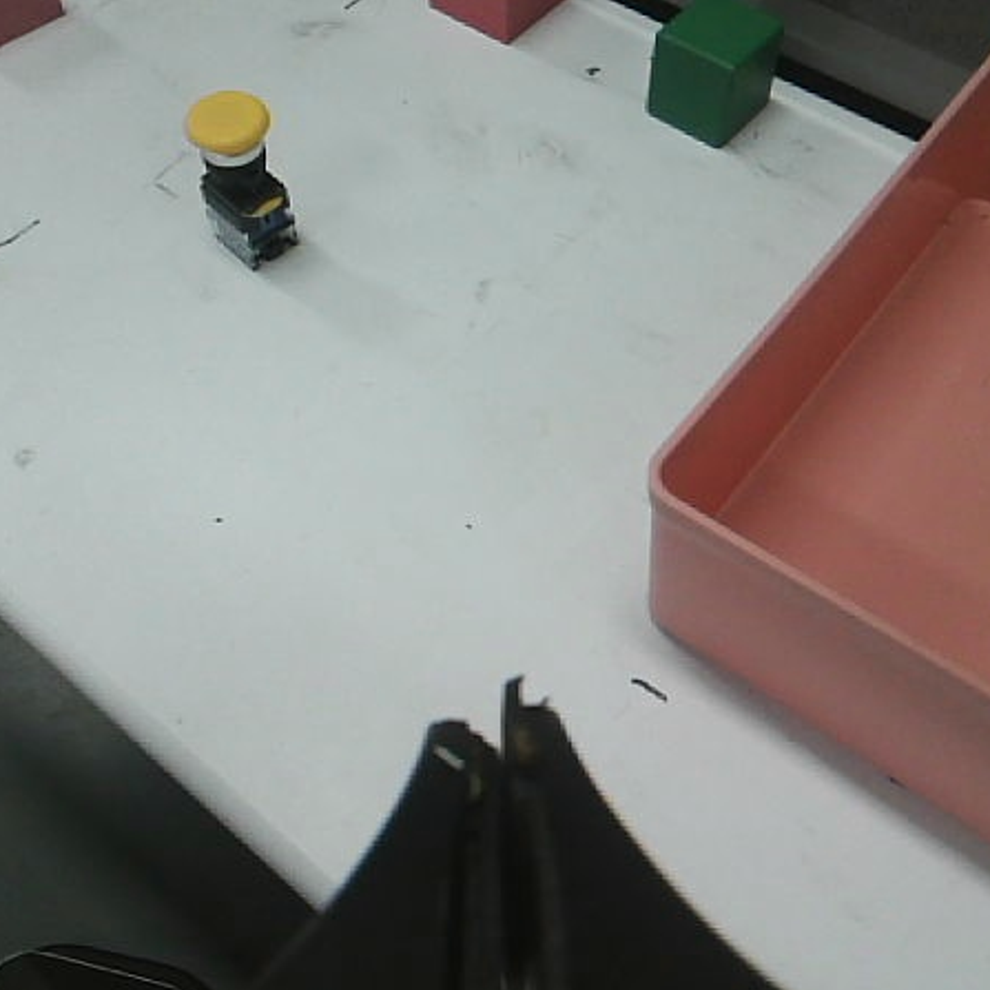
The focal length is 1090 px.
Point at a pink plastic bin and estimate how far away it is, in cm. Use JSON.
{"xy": [922, 508], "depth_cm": 45.7}
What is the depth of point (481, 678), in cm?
42.5
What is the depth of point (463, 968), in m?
0.070
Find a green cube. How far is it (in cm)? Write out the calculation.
Pixel: (716, 54)
Edges: (654, 58), (771, 81)
Size in pixels = sqrt((771 - 654)^2 + (81 - 58)^2) = 119 px
Physical size ≈ 6.3 cm
Depth = focal length * physical size / size in pixels = 1090 * 6.3 / 119 = 57.7 cm
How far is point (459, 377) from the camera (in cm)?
50.3
